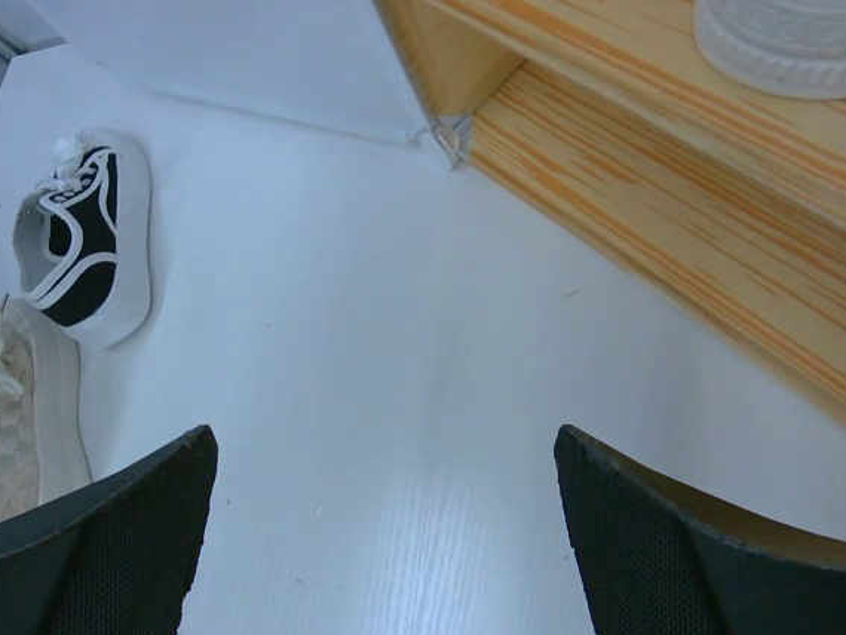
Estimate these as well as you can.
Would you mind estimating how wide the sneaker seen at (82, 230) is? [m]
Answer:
roughly 0.11 m
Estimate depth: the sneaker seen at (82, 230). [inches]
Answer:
roughly 19 in
